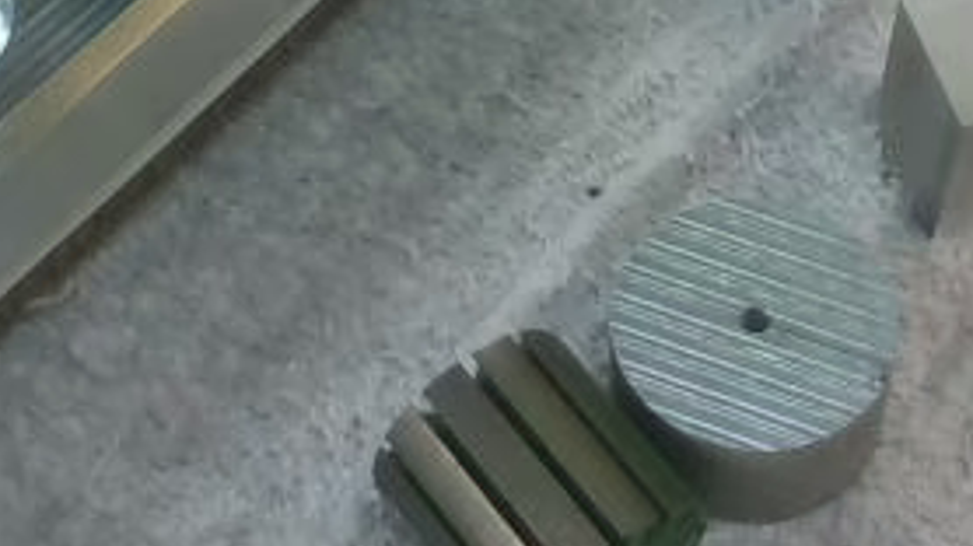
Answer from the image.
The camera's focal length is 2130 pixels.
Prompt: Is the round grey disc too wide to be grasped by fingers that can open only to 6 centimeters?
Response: no

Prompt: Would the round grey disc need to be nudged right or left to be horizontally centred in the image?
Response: left

